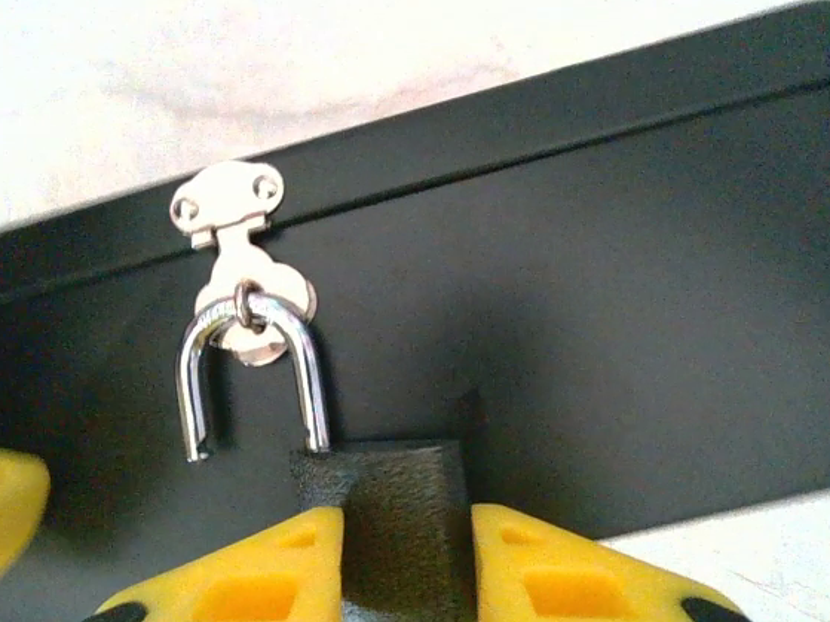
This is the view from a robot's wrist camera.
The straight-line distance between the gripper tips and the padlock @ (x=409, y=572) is 8 mm.
